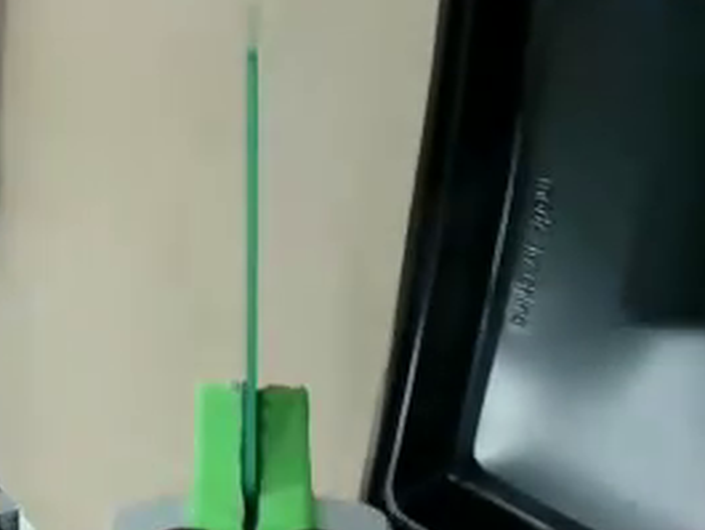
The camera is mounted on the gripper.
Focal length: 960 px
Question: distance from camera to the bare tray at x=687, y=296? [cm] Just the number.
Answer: 24.0

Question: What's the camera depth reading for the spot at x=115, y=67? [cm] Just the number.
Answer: 42.6

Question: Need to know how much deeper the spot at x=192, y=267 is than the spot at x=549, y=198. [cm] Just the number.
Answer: 13.4

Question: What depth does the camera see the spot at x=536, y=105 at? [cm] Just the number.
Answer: 26.5

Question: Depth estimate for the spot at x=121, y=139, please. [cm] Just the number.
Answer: 43.1

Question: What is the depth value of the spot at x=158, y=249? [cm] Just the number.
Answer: 41.9

